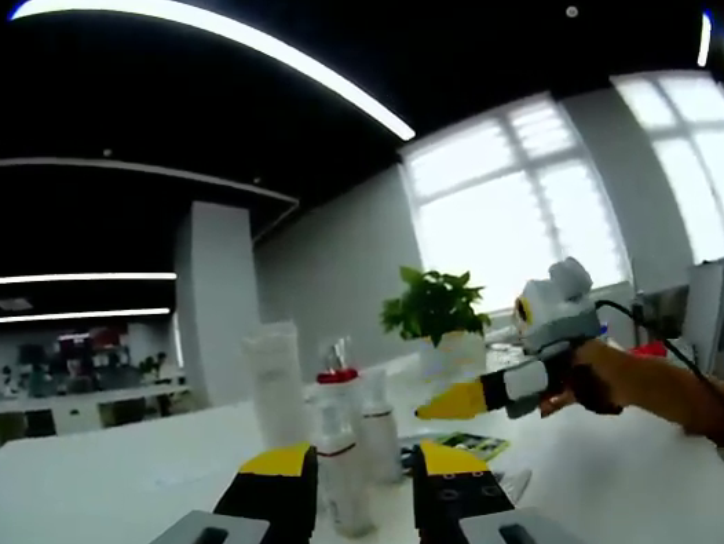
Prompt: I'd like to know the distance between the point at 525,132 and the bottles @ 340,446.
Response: 2.72 meters

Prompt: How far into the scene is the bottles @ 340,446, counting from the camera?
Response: 0.18 meters

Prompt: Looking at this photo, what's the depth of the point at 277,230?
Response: 3.78 meters

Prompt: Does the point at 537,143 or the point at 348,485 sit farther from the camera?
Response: the point at 537,143

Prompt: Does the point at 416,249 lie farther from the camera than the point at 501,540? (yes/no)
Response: yes

